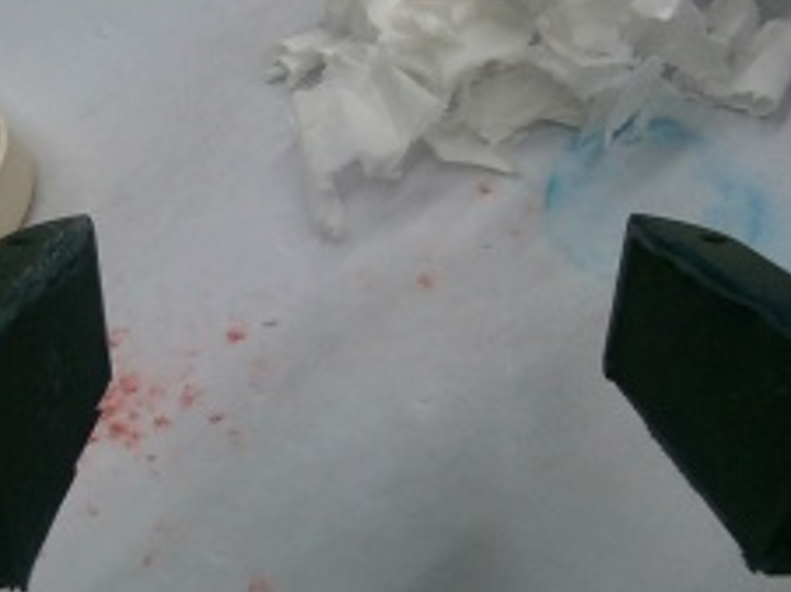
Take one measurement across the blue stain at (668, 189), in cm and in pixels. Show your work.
True size ≈ 4.5 cm
Edge pixels: (547, 215), (753, 172)
Size in pixels = sqrt((753 - 547)^2 + (215 - 172)^2) = 210 px
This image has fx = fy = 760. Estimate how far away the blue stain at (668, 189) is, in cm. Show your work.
Depth = focal length * true size / size in pixels = 760 * 4.5 / 210 = 16.3 cm
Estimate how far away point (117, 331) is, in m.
0.187
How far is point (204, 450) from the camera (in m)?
0.162
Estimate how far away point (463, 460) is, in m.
0.147
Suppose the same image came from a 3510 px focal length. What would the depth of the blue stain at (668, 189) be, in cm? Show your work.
Depth = focal length * true size / size in pixels = 3510 * 4.5 / 210 = 75.2 cm
